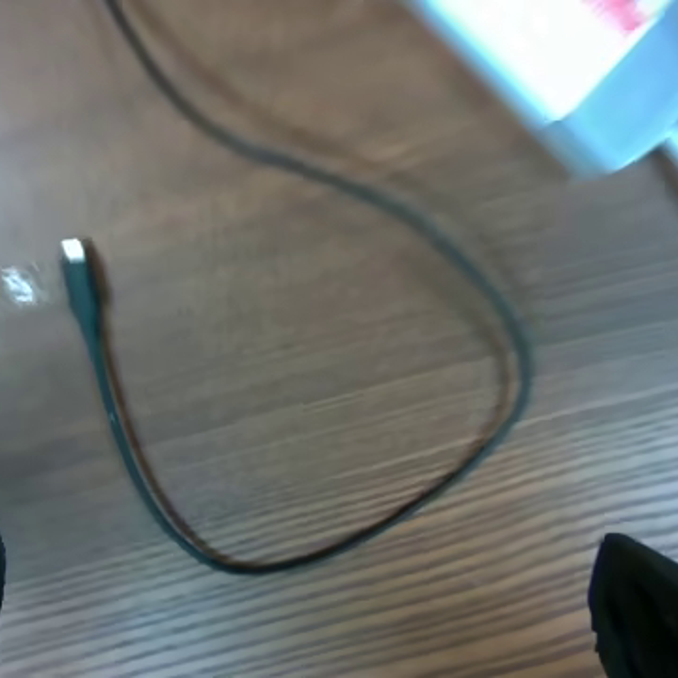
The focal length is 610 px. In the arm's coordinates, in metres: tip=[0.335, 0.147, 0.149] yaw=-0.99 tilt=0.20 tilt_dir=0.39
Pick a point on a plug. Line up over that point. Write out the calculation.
Plug: pixel (78, 266)
Going straight down, the gripper lands at: (285, 330)
Error right in the image ~ -0.082 m
Error up in the image ~ 0.026 m
Image right, in the arm's axes = (cos(yaw), sin(yaw)) = (cos(-0.99), sin(-0.99)) = (0.549, -0.836)
Image up, in the arm's axes = (-sin(yaw), cos(yaw)) = (0.836, 0.549)
Move = error right * image right + error up * image up = -0.082 * (0.549, -0.836) + 0.026 * (0.836, 0.549) = (-0.023, 0.083) m
Target = tip + move = (0.335, 0.147) + (-0.023, 0.083) = (0.312, 0.230) m
Length of the move = sqrt((-0.023)**2 + 0.083**2) = 0.086 m
Lined up to begin with (within 0.02 m)? 0.086 >= 0.02, so no
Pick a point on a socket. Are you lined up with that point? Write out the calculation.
Socket: pixel (577, 53)
Going straight down, the gripper lands at: (285, 330)
Error right in the image ~ 0.097 m
Error up in the image ~ 0.101 m
Image right, in the arm's axes = (cos(yaw), sin(yaw)) = (cos(-0.99), sin(-0.99)) = (0.549, -0.836)
Image up, in the arm's axes = (-sin(yaw), cos(yaw)) = (0.836, 0.549)
Move = error right * image right + error up * image up = 0.097 * (0.549, -0.836) + 0.101 * (0.836, 0.549) = (0.138, -0.026) m
Target = tip + move = (0.335, 0.147) + (0.138, -0.026) = (0.473, 0.121) m
Length of the move = sqrt(0.138**2 + (-0.026)**2) = 0.140 m
Lined up (within 0.02 m)? 0.140 >= 0.02, so no
